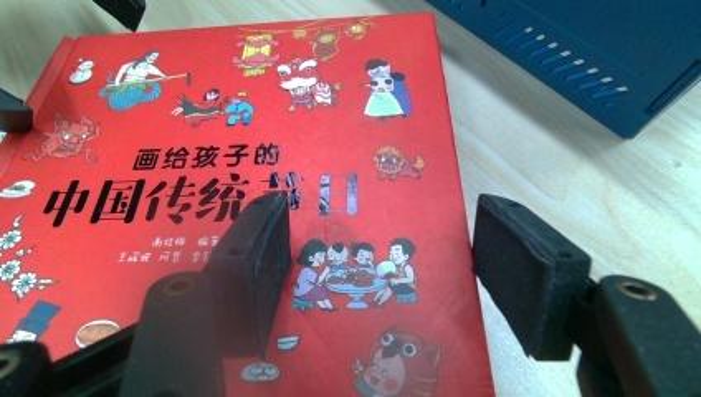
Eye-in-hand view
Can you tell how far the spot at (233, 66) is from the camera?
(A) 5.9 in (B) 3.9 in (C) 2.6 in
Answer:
A
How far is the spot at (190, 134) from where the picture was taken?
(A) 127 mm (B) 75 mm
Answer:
A
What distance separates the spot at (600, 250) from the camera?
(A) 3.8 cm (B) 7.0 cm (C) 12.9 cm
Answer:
C
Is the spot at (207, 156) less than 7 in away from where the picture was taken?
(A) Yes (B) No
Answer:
A
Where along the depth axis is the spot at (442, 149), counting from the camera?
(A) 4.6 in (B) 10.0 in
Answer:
A
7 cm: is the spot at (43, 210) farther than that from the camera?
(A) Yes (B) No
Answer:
A
